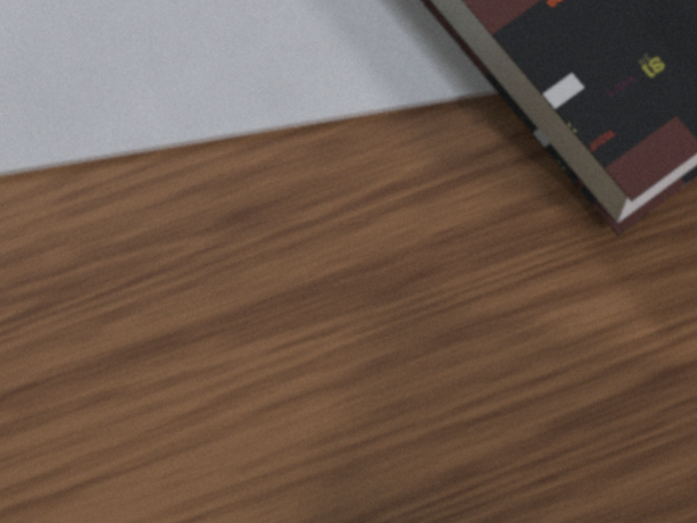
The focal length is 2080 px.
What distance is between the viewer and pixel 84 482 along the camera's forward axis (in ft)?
1.35

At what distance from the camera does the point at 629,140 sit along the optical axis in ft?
1.33

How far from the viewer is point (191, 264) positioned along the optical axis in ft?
1.39

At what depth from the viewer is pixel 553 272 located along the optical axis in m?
0.42

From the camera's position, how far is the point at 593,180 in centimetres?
42.1

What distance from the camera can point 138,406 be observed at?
416 mm

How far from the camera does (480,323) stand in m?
0.42

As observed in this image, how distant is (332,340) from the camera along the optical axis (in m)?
0.42

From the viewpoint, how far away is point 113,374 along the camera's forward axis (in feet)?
1.37
